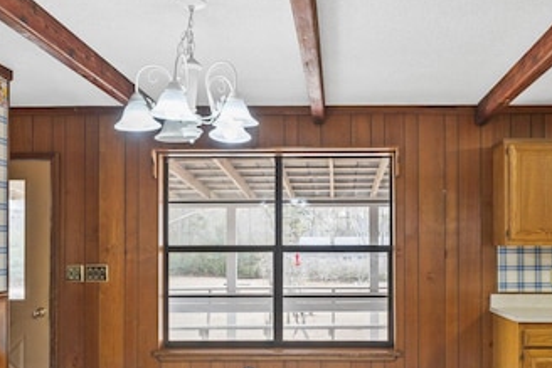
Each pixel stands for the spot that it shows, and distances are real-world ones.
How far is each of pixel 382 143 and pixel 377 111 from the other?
0.24 meters

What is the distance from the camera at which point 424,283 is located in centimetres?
423

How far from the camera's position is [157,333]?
438 cm

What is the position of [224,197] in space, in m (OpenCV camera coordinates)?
(-0.39, 0.11, 4.67)

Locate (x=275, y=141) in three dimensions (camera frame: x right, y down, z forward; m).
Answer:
(0.00, -0.30, 4.46)

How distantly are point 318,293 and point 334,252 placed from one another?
0.33m

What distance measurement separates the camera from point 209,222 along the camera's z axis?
4.64 meters

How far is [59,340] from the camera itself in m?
4.47

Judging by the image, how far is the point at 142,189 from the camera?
4.50 meters

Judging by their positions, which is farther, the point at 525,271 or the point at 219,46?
the point at 525,271

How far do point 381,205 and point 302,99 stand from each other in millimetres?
1021

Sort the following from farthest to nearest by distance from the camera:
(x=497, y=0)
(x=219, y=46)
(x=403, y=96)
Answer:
(x=403, y=96) → (x=219, y=46) → (x=497, y=0)

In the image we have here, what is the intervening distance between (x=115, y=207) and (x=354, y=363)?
2.10 m

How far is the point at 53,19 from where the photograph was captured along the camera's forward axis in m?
2.92

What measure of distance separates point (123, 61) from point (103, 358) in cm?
219

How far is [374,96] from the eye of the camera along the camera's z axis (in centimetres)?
409

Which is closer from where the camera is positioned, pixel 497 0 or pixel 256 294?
pixel 497 0

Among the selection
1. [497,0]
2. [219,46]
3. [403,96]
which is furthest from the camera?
[403,96]

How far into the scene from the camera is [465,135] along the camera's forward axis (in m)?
4.30

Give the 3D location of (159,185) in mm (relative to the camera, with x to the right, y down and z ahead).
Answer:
(-849, 24, 4510)

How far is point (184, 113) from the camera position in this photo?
2416mm

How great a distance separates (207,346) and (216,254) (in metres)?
0.70
